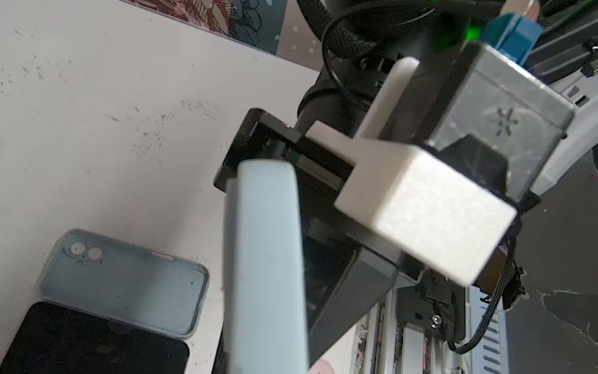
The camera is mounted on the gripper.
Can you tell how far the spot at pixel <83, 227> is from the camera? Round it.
About 43 cm.
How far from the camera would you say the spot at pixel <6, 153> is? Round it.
About 45 cm.
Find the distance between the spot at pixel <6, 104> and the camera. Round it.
About 50 cm.
